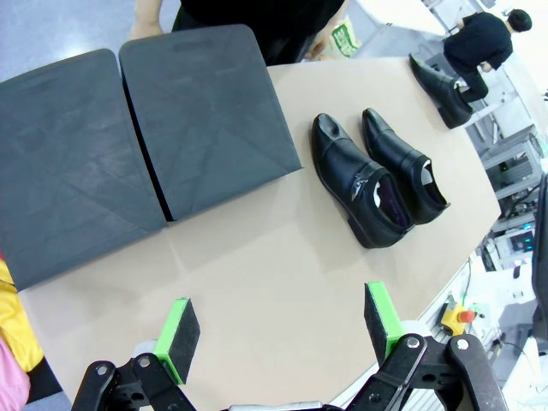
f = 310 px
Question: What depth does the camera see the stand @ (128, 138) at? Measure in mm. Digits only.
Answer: 343

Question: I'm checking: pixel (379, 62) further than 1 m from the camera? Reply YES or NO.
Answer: NO

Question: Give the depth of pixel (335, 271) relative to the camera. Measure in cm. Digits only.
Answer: 52.2

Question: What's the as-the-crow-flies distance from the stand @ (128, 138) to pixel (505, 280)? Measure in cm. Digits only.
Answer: 97.3

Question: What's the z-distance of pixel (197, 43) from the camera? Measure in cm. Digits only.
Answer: 38.8

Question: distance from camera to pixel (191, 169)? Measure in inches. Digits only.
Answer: 15.2

